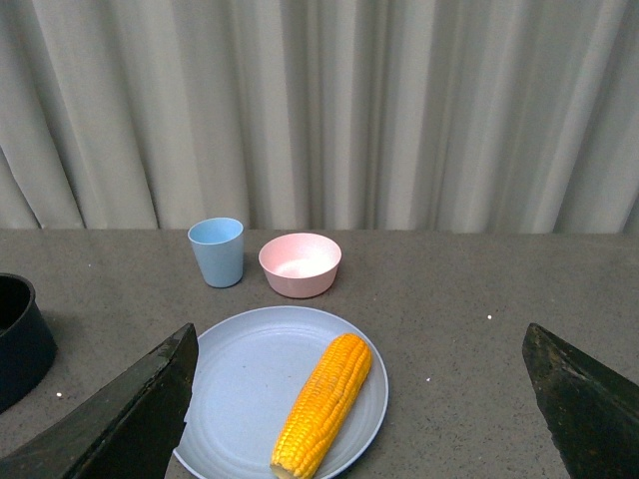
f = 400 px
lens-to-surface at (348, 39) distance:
0.59 m
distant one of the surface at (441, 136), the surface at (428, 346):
the surface at (441, 136)
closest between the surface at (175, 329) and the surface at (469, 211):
the surface at (175, 329)
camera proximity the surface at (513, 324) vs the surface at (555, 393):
the surface at (555, 393)
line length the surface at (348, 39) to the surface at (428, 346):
0.45 m
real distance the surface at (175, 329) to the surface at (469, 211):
0.52 m
